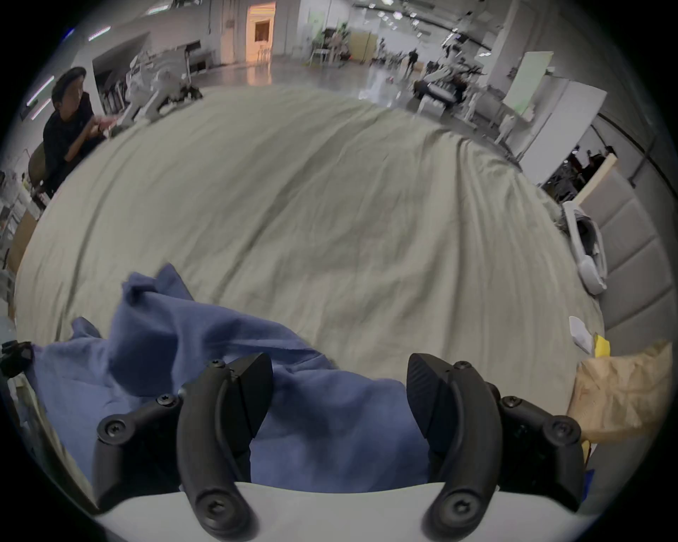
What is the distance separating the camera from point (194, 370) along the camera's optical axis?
14.3 centimetres

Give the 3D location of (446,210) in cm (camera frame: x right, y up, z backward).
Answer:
(14.1, 8.1, -23.4)

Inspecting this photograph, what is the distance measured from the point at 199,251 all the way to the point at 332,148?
8.99 inches

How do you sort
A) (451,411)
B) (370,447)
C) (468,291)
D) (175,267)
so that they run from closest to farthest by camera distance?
(451,411), (370,447), (175,267), (468,291)

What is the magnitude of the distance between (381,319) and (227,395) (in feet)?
0.401

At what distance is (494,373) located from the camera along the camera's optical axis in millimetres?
146

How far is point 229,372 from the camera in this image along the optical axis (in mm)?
88

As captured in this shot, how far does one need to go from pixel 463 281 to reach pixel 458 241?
5.3 centimetres

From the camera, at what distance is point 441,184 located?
10.33 inches

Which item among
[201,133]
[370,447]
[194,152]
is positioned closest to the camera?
[370,447]

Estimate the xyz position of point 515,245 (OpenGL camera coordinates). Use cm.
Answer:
(28.0, 4.2, -23.7)

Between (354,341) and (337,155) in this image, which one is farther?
(337,155)

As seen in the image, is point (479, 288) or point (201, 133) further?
point (201, 133)

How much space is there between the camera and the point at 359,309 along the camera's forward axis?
0.158 meters

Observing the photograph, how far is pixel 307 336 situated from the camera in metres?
0.143

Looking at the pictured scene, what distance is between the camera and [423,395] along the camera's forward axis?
10.5 cm

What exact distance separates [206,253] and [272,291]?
76mm

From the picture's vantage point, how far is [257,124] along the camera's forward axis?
0.917 feet

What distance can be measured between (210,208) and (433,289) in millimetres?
244

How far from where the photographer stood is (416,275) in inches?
7.12

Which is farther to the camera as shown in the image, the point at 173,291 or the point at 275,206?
the point at 275,206

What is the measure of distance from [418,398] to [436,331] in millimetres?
66

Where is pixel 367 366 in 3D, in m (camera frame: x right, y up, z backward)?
(0.021, -0.071, -0.139)
